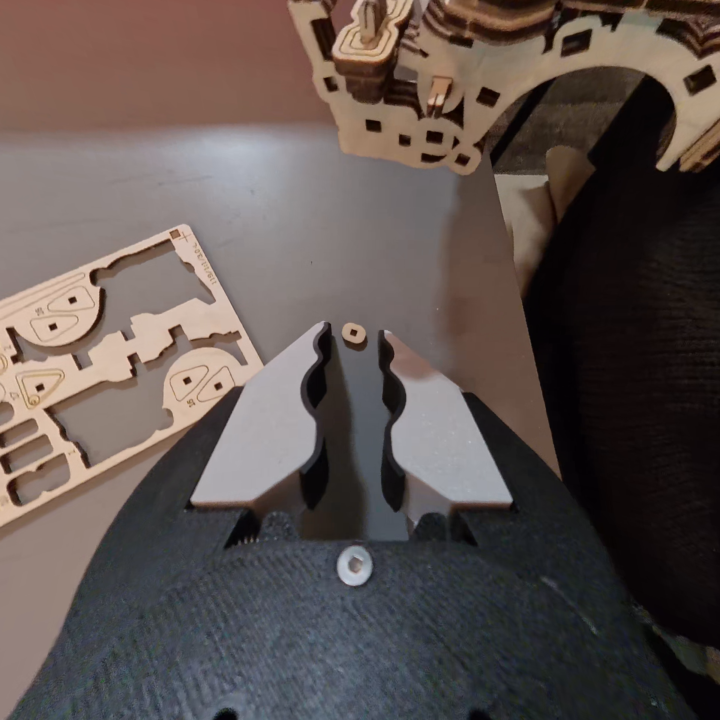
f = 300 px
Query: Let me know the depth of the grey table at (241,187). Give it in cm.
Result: 15.9 centimeters.
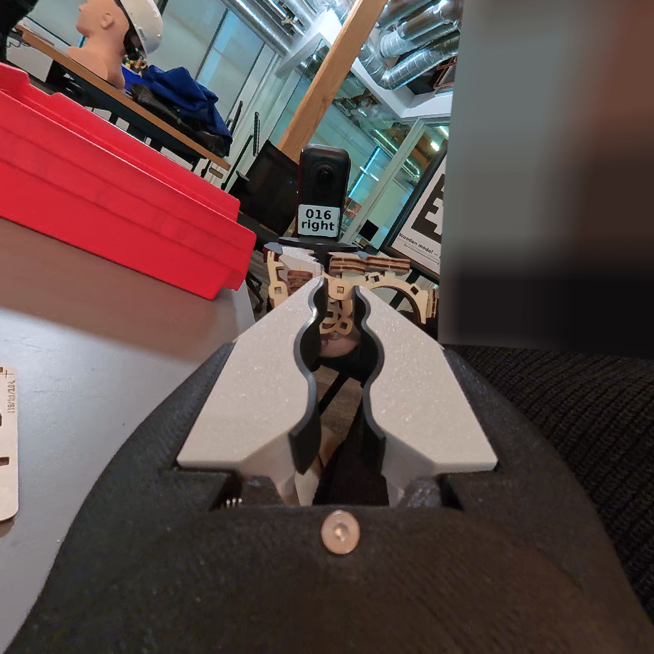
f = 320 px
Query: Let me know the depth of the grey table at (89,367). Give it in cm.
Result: 22.0 centimeters.
